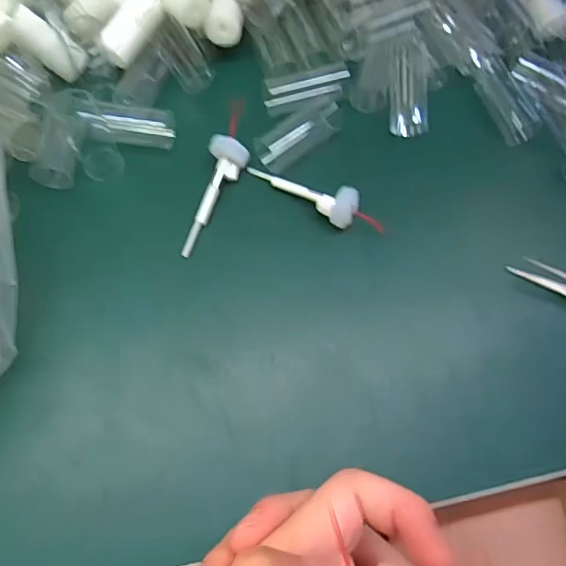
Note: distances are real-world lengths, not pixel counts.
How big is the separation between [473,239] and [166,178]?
17.5cm

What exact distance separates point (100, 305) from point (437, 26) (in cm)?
25.0

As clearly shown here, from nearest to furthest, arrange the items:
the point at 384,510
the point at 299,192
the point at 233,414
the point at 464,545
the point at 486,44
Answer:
the point at 384,510
the point at 233,414
the point at 299,192
the point at 486,44
the point at 464,545

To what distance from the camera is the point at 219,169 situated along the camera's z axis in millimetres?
276

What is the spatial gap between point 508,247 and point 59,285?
0.240 m

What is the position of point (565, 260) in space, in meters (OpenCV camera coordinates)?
(0.160, -0.013, 0.287)

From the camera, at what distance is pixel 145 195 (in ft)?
0.927

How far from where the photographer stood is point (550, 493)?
364 millimetres

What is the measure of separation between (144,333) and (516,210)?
217 mm

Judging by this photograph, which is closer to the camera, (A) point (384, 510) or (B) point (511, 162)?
(A) point (384, 510)

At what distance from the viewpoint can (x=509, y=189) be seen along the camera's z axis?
0.959ft

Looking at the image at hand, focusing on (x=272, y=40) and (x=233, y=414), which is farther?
(x=272, y=40)

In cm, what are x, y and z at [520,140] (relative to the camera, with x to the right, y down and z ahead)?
(13.7, -8.2, 29.4)

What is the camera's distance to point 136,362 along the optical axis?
0.251m

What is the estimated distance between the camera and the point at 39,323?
24.7cm

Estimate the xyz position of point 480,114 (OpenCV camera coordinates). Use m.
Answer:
(0.116, -0.099, 0.297)

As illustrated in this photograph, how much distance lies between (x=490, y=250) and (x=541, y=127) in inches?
3.14

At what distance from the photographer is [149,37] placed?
0.285 meters

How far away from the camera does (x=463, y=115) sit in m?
0.298

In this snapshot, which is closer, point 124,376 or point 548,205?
point 124,376

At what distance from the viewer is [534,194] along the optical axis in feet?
0.965

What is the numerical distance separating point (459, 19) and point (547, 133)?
86 mm

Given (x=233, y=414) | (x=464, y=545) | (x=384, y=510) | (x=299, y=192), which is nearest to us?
(x=384, y=510)
